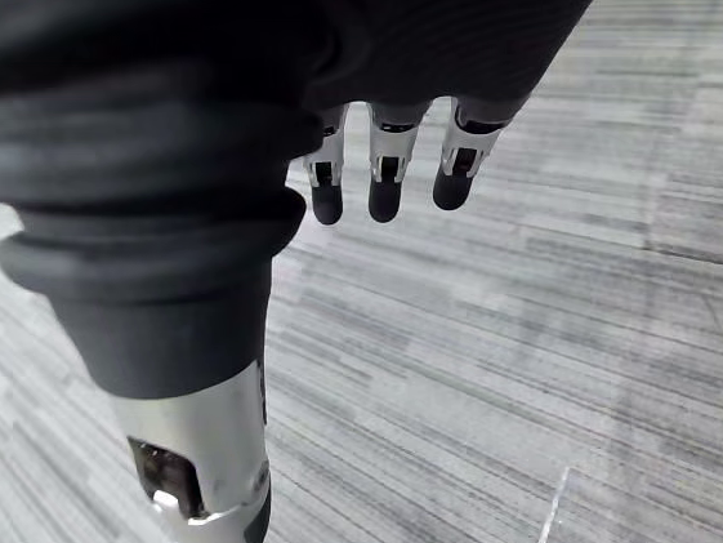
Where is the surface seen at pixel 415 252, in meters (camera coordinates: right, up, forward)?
(0.091, 0.033, 0.671)

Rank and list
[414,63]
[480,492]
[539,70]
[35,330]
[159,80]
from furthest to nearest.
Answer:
[35,330], [480,492], [539,70], [414,63], [159,80]

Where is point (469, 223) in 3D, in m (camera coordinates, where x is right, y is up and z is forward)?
(0.177, 0.079, 0.661)

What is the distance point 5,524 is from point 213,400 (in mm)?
1042

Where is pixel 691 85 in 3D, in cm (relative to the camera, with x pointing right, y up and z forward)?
(49.5, 27.9, 62.9)

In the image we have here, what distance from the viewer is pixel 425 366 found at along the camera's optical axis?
584 millimetres

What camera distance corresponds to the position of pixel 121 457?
682 mm

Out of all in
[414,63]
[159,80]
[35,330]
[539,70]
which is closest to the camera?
[159,80]

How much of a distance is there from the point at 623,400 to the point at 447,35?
0.540 metres

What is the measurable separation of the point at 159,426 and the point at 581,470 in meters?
0.546

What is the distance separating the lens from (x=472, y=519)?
48.1 centimetres

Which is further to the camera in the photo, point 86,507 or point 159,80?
point 86,507

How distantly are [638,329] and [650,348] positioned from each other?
0.027 meters

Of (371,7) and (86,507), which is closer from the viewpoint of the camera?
(371,7)

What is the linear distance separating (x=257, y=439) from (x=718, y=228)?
675 millimetres

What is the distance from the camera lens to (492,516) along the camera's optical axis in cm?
47.5

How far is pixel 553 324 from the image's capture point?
21.92 inches

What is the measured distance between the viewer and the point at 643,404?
1.586 feet

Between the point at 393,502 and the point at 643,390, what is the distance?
0.340m

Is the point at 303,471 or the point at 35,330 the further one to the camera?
the point at 35,330

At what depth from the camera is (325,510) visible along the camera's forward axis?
21.07 inches

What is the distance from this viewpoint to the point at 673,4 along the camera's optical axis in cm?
70.0

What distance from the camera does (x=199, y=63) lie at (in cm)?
4.2
